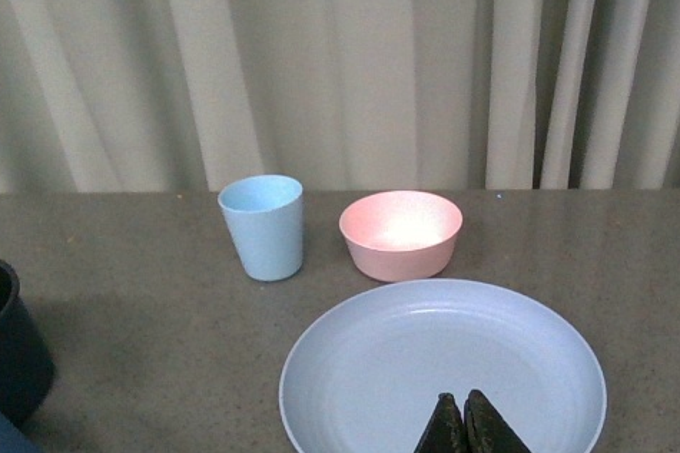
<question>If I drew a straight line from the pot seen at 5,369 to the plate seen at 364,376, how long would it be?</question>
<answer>About 249 mm.</answer>
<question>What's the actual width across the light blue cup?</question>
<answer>Maybe 66 mm.</answer>
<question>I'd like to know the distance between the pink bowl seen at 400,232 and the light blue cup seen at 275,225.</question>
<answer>Somewhere around 148 mm.</answer>
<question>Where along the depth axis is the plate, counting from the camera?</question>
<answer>Somewhere near 436 mm.</answer>
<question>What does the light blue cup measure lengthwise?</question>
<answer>Probably 105 mm.</answer>
